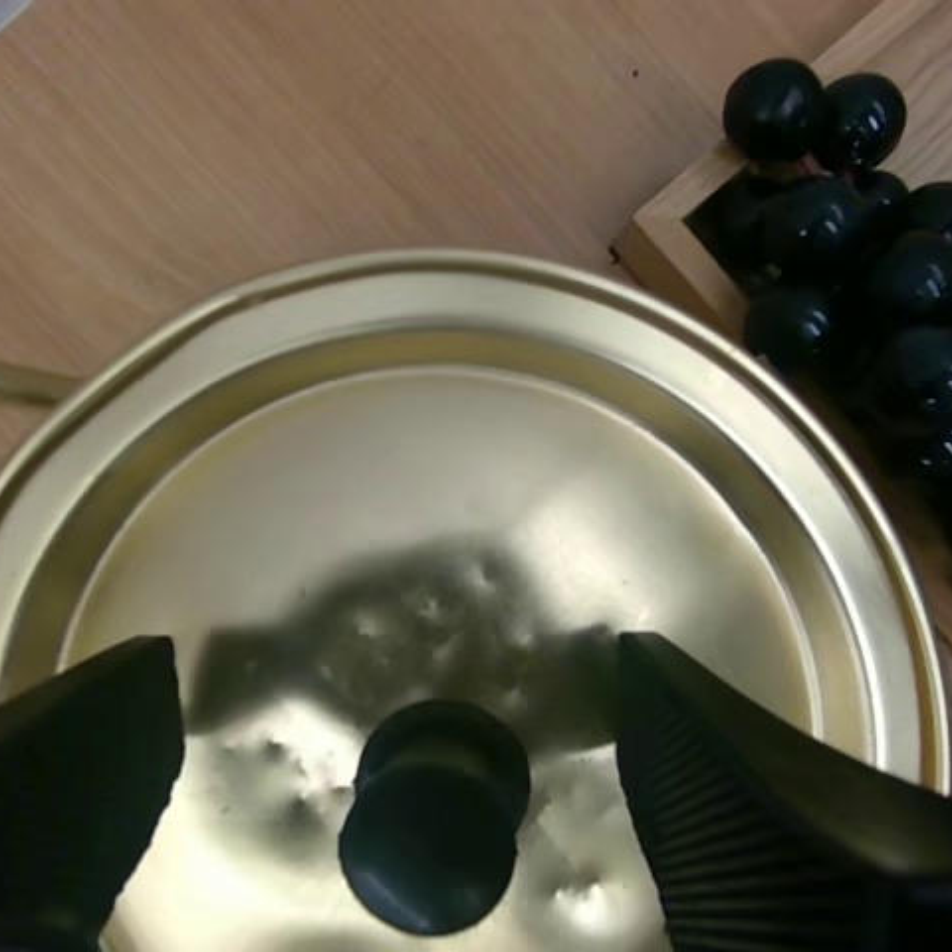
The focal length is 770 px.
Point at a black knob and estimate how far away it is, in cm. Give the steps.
Location: (429, 814)
Endpoints: (353, 795), (516, 838)
Size in pixels = √((516 - 353)² + (838 - 795)²) = 169 px
Real size ≈ 2.3 cm
Depth = focal length × real size / size in pixels = 770 × 2.3 / 169 = 10.5 cm
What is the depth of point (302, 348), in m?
0.127
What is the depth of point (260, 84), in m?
0.200
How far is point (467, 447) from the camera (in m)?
0.131
